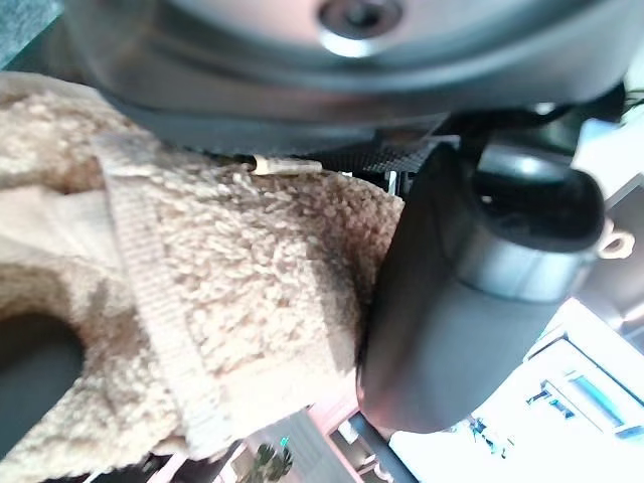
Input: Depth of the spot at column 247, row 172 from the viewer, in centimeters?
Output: Approximately 7.2 centimeters.
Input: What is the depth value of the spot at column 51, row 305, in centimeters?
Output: About 7.4 centimeters.
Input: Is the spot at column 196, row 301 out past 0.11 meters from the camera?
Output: no
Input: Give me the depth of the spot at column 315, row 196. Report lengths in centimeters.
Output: Depth: 7.7 centimeters.
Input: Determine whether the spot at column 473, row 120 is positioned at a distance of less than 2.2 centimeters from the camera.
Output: no
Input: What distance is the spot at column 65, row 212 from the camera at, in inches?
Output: Approximately 2.6 inches.
